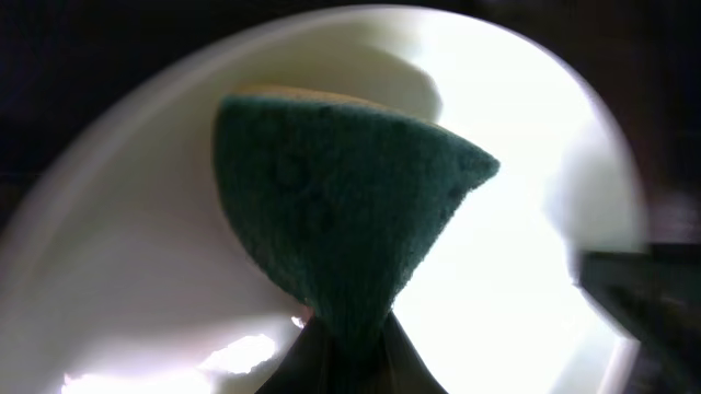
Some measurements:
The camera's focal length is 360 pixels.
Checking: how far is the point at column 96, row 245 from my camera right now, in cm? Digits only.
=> 8.6
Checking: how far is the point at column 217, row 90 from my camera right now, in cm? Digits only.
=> 8.8
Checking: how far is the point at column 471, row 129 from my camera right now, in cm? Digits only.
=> 11.7
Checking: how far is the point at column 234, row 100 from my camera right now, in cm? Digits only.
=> 8.5
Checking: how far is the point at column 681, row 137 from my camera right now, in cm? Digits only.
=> 15.7
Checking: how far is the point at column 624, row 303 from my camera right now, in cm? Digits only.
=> 11.9
